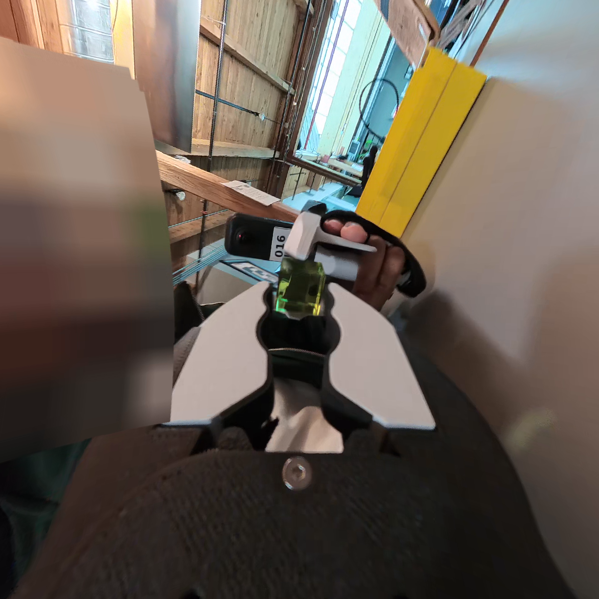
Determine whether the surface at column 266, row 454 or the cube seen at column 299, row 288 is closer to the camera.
The surface at column 266, row 454.
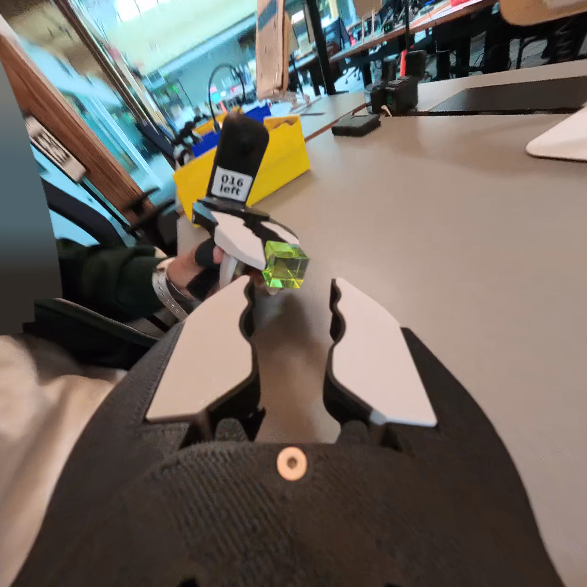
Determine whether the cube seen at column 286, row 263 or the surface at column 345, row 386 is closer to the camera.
The surface at column 345, row 386.
